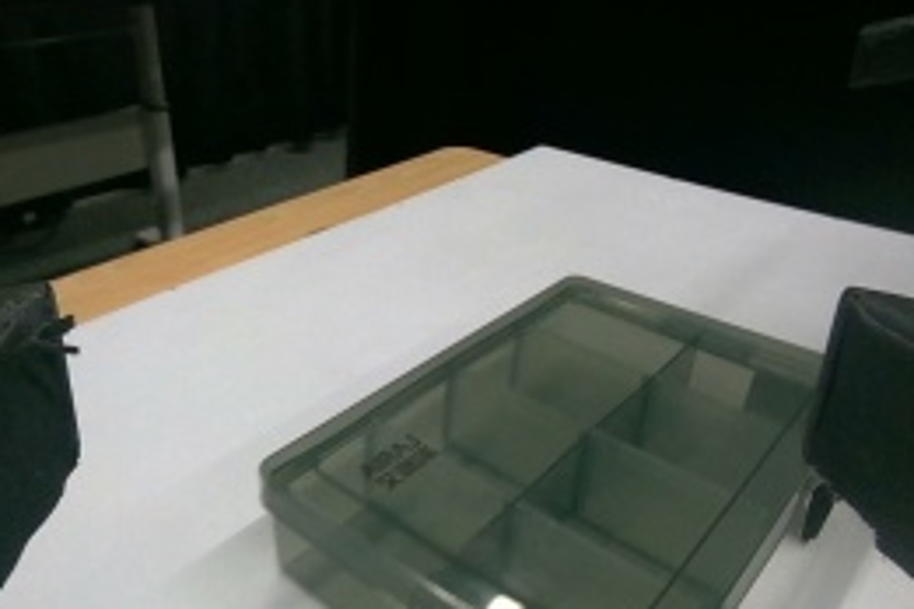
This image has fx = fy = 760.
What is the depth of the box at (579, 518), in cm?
23.8
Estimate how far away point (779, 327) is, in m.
0.426
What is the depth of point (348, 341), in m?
0.401
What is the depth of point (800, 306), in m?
0.449
